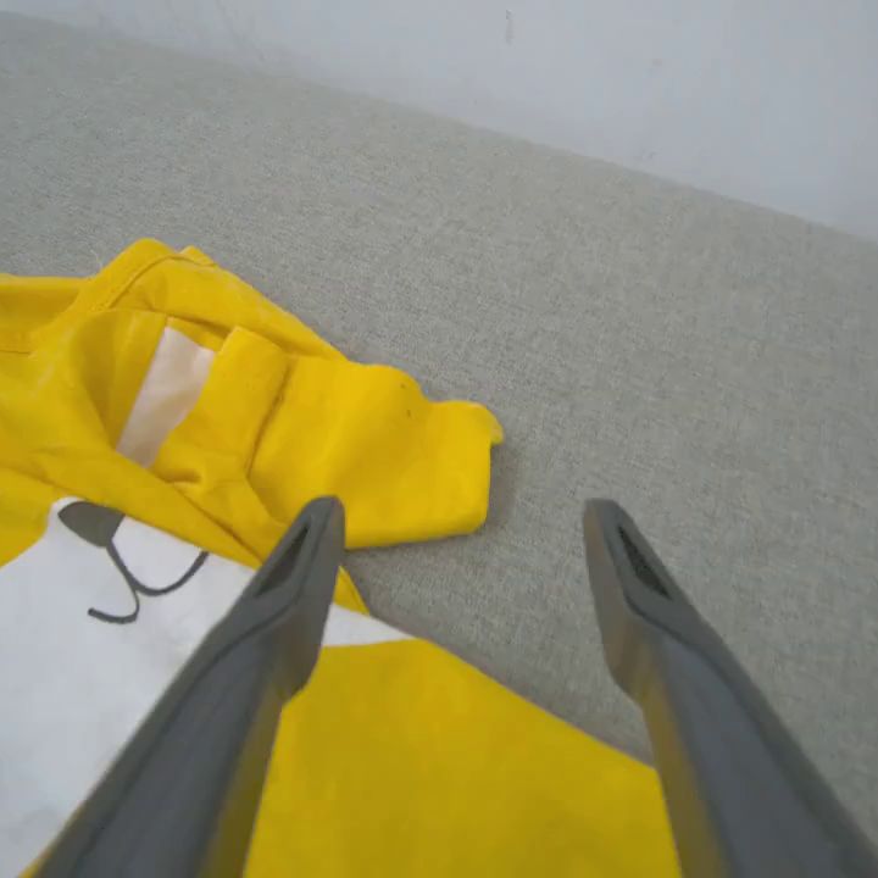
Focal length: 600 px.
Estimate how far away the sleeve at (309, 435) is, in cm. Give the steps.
Actual span: about 10.4 cm
Edges: (200, 396), (487, 499)
Span in pixels = sqrt((487 - 200)^2 + (499 - 396)^2) = 305 px
Depth = focal length * actual span / span in pixels = 600 * 10.4 / 305 = 20.5 cm
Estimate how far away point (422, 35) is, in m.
0.459
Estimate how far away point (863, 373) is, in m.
0.250
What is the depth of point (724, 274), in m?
0.279
